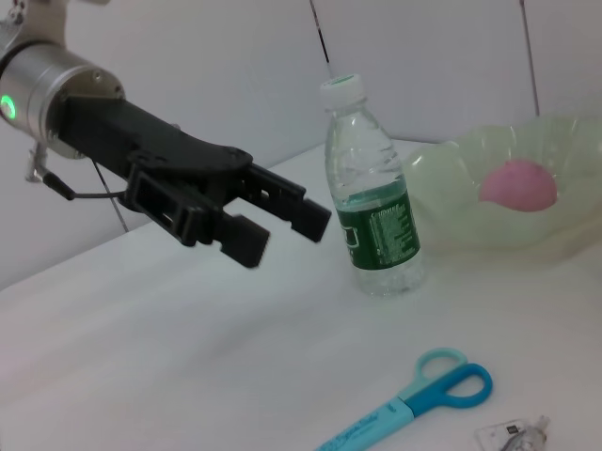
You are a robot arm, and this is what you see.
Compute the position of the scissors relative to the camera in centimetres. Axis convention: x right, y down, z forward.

[7.1, 10.1, 34.4]

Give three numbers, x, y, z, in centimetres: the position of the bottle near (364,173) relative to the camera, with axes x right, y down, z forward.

[4.3, -4.1, 43.0]

